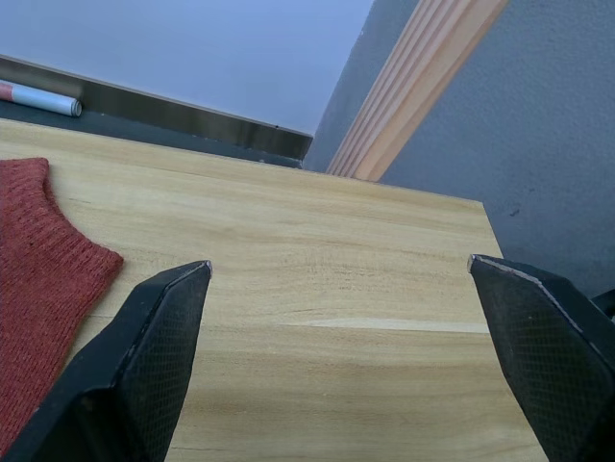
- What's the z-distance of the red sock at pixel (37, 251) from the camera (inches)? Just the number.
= 5.8
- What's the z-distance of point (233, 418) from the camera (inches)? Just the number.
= 5.4
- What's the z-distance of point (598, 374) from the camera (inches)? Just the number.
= 2.4
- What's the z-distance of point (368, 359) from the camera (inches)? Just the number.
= 6.7
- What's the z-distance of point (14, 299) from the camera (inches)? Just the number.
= 5.3
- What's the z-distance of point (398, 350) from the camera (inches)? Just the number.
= 7.0
